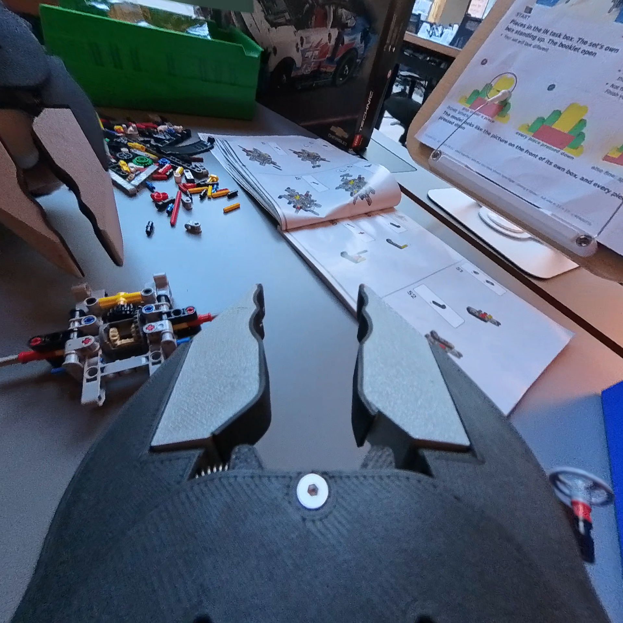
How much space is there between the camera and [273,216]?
0.971 ft

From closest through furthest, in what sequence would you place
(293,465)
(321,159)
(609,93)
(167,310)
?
(293,465), (167,310), (609,93), (321,159)

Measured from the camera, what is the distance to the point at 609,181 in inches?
10.34

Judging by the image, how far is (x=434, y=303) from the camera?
0.265 meters

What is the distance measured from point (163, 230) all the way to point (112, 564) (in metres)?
0.275

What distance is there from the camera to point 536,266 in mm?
358

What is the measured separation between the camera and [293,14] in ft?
1.471

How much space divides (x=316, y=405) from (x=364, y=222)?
0.248 m

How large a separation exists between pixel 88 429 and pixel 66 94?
21.2 cm

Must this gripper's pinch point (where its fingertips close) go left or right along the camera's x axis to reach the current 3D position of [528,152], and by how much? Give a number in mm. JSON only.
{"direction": "right", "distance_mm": 248}

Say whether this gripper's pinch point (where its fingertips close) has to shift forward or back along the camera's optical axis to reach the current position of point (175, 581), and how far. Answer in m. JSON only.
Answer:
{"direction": "back", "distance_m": 0.113}

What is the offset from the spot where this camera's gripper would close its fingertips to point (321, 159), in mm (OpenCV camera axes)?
(17, -235, 275)

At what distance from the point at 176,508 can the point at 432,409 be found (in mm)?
62

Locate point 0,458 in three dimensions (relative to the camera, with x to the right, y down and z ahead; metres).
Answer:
(-0.155, 0.073, 0.130)

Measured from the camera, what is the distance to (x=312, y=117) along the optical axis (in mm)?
515

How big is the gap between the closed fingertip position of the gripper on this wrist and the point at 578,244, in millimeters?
301

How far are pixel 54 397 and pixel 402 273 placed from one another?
0.296 m

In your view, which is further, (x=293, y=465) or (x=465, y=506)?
(x=293, y=465)

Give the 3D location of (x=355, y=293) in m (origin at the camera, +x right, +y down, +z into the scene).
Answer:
(0.042, -0.017, 0.249)

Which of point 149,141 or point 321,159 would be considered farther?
point 321,159

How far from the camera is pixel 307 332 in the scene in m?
0.216

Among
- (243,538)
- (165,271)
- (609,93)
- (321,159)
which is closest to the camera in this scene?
(243,538)

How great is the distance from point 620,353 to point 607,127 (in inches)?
9.23

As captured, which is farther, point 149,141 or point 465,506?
point 149,141

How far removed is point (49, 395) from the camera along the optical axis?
0.497 feet

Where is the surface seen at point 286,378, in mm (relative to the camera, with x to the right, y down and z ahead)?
(-18, 48, 188)

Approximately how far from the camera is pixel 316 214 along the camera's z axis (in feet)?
1.009
